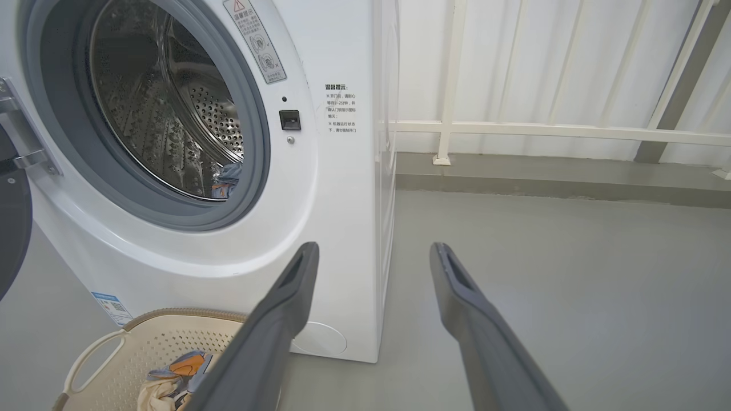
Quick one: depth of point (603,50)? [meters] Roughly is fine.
Around 0.87 m
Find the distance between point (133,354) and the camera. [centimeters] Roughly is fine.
Around 45 cm
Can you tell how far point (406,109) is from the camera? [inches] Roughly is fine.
Around 42 in
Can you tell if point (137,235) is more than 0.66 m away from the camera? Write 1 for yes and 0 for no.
0
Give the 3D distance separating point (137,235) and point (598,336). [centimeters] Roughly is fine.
Around 86 cm
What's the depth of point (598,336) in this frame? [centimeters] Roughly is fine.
Around 55 cm
